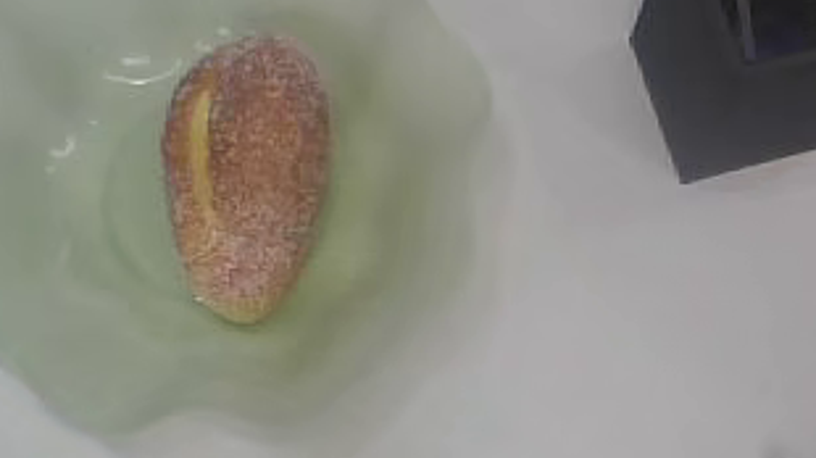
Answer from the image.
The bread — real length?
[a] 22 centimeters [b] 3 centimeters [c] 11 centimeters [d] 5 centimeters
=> [c]
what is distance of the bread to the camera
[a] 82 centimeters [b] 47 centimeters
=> [b]
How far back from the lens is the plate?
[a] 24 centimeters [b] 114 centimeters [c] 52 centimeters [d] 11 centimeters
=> [c]
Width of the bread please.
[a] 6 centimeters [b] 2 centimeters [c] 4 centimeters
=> [a]
